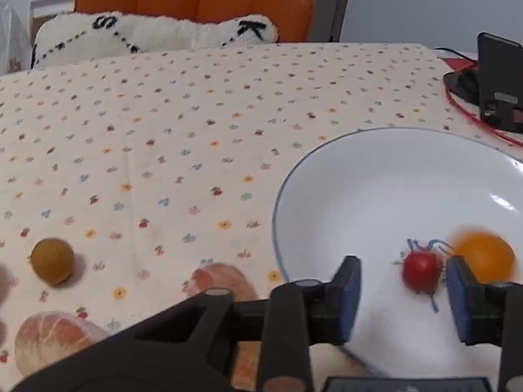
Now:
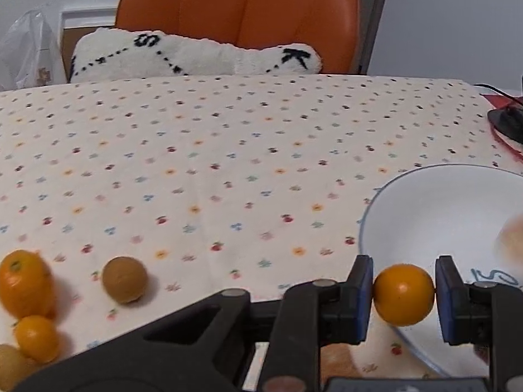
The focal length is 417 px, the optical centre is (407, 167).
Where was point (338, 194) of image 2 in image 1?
[271, 164]
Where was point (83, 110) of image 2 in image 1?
[31, 96]
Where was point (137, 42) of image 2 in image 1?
[95, 24]
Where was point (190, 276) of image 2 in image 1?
[116, 254]
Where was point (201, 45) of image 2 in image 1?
[158, 23]
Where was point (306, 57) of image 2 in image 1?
[262, 28]
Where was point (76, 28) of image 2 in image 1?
[44, 16]
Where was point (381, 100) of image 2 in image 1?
[329, 67]
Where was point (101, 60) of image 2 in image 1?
[61, 46]
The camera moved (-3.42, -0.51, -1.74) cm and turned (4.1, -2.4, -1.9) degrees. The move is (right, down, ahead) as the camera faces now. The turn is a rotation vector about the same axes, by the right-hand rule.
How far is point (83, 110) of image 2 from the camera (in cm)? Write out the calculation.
Same point in image 1: (31, 96)
Lens distortion: too large to triangulate
Depth ~ 30.8 cm
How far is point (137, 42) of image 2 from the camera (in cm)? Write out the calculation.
Same point in image 1: (95, 24)
Lens distortion: too large to triangulate
Depth ~ 57.7 cm
